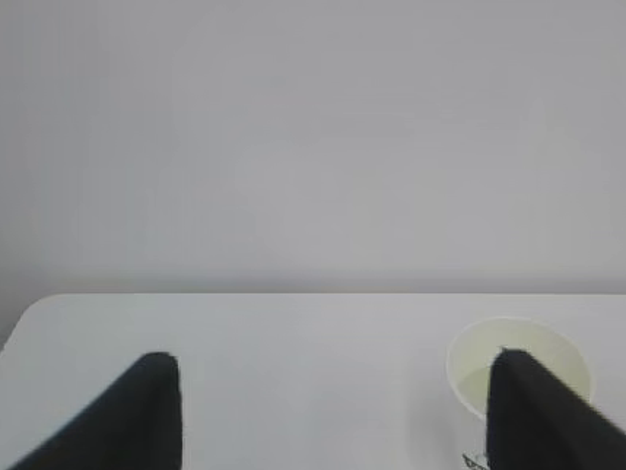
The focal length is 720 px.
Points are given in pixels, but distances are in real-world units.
The spot at 105,137 and the spot at 15,143 sit about 8 centimetres from each other.
The camera sees the spot at 495,180 at a depth of 59 centimetres.
In camera coordinates, the spot at 66,25 has a depth of 52 centimetres.
The depth of the spot at 295,94 is 55 centimetres.
A string stretched from the spot at 295,94 to the spot at 495,180 would measure 18 centimetres.
The camera is separated from the spot at 167,432 by 11 centimetres.
From where the picture was taken, the spot at 105,137 is about 58 centimetres away.
